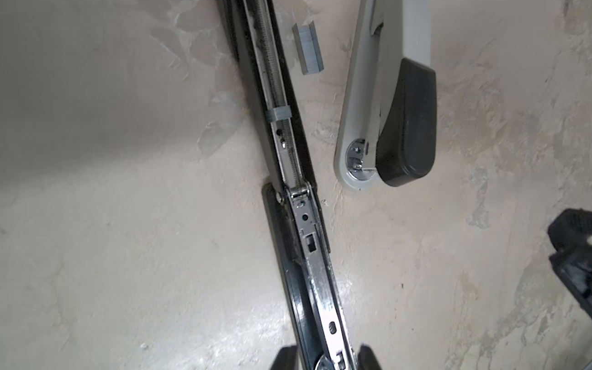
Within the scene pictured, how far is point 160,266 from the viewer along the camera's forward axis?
0.187 meters

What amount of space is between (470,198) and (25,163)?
1.034 feet

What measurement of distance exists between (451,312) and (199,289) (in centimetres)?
22.4

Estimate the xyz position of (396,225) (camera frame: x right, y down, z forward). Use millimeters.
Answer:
(82, 31, 244)

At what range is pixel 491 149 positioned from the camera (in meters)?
0.278

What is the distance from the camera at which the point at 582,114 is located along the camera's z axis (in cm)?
32.7

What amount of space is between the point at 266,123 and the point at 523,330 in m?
0.350

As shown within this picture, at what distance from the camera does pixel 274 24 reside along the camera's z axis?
17.6 cm

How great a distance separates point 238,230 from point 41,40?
134mm

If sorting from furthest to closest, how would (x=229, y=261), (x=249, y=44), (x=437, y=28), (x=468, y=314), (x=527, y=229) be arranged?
1. (x=527, y=229)
2. (x=468, y=314)
3. (x=437, y=28)
4. (x=229, y=261)
5. (x=249, y=44)

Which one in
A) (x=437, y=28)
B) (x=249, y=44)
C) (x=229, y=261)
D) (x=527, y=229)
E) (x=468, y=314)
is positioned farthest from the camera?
(x=527, y=229)

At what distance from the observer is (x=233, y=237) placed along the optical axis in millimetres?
201

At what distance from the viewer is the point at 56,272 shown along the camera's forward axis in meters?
0.171

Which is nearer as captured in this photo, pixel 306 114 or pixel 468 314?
pixel 306 114

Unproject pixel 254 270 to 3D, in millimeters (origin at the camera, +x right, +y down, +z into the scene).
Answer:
(-27, 53, 207)

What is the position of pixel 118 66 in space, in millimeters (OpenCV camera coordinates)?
(-94, -59, 175)

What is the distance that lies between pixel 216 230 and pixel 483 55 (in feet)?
0.888

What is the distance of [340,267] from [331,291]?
0.034 meters

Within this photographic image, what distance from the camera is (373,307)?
24.1cm

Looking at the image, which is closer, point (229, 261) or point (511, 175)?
point (229, 261)

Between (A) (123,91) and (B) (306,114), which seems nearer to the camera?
(A) (123,91)

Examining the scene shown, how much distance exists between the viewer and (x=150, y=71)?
0.593 feet

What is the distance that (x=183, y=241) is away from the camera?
0.191 m
